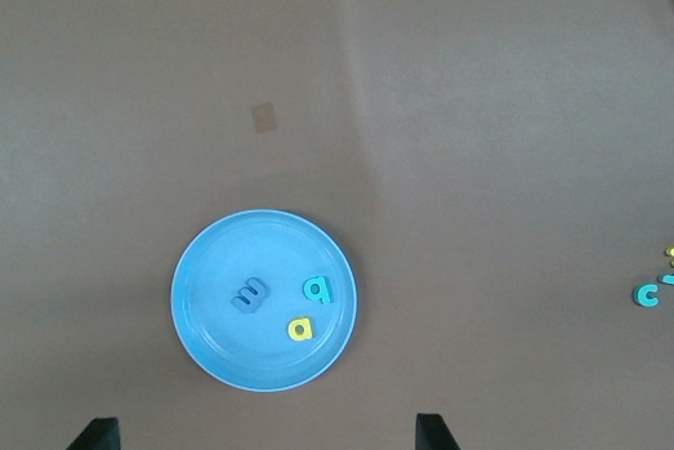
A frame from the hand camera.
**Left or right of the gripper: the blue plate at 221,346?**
Left

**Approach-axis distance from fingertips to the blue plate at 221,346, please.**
0.382m

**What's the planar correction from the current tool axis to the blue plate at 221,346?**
Left by 0.080m and down by 0.093m

